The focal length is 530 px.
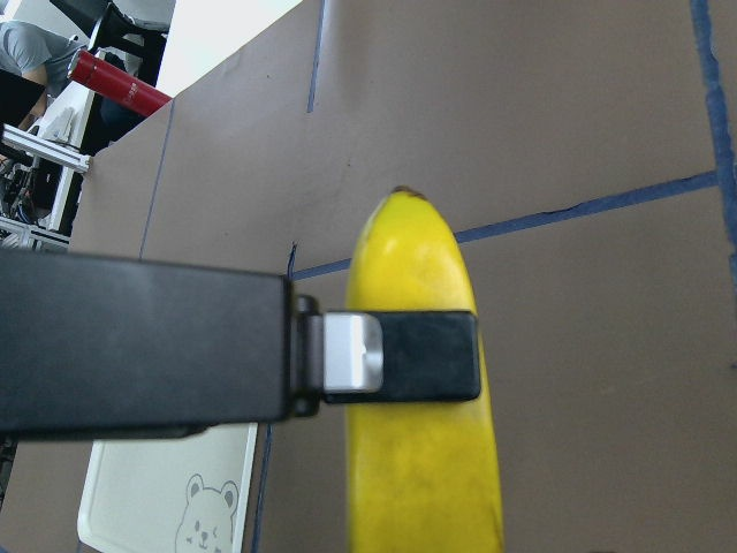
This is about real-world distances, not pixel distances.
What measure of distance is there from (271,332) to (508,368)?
30.7cm

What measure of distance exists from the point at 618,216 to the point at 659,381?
10.8cm

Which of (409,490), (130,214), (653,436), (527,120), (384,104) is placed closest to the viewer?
(409,490)

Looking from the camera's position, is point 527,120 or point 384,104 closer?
point 527,120

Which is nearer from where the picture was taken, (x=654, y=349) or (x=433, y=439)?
(x=433, y=439)

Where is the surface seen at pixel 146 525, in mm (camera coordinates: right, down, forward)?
(-263, 296, 627)

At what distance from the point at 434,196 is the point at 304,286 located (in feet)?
0.56

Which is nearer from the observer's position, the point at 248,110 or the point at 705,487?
the point at 705,487

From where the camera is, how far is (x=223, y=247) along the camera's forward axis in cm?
68.9

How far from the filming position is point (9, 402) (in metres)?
0.07

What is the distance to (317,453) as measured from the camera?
47.3cm

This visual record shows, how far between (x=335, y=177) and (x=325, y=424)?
0.828 ft

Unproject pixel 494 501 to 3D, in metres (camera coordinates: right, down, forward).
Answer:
(0.028, 0.051, 0.119)

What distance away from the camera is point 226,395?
8.2 centimetres

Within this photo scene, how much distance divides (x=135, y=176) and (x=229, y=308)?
3.303 ft

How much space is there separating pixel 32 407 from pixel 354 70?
58.0 cm

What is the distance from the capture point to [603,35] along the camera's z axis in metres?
0.39

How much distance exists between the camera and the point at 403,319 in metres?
0.12

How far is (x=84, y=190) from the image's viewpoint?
1185 mm

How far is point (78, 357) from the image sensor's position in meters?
0.07

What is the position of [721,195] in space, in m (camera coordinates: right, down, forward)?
(0.203, -0.046, 0.307)

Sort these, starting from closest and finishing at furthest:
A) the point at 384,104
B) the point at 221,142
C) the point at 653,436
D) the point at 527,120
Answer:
1. the point at 653,436
2. the point at 527,120
3. the point at 384,104
4. the point at 221,142

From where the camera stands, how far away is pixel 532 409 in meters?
0.35
